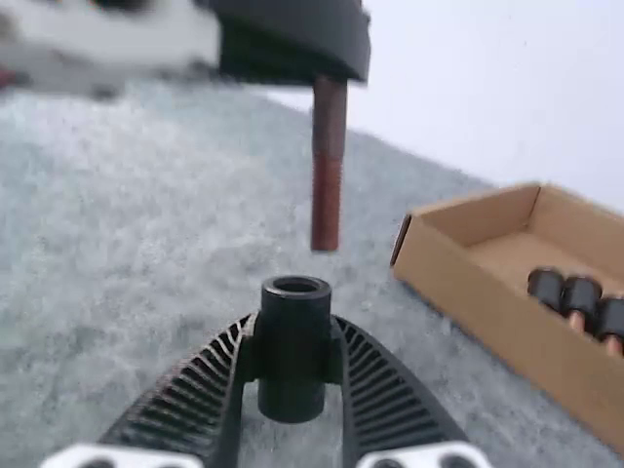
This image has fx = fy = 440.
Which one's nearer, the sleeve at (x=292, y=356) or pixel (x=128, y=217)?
sleeve at (x=292, y=356)
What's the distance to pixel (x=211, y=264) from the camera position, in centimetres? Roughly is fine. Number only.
25
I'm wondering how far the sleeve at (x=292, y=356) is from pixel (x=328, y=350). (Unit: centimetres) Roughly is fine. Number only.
1
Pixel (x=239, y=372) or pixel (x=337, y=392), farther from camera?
pixel (x=337, y=392)
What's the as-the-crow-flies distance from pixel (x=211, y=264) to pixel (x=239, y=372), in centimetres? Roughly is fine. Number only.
15
